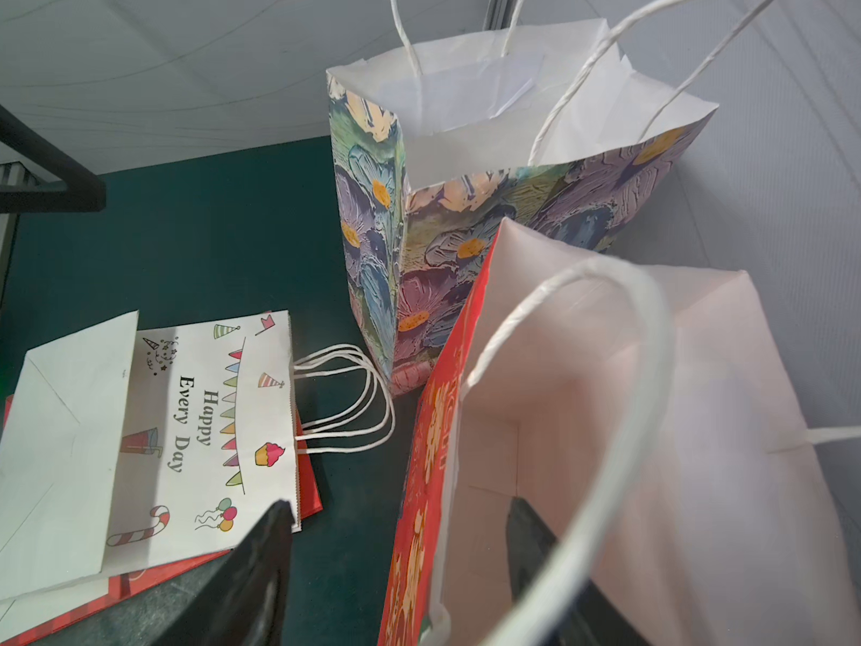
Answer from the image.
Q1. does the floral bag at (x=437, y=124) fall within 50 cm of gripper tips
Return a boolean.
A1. true

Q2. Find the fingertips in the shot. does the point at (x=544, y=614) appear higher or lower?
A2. lower

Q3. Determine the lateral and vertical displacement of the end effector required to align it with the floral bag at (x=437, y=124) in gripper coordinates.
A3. right 2.7 cm and up 8.5 cm

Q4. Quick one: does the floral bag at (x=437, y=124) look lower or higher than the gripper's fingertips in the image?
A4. higher

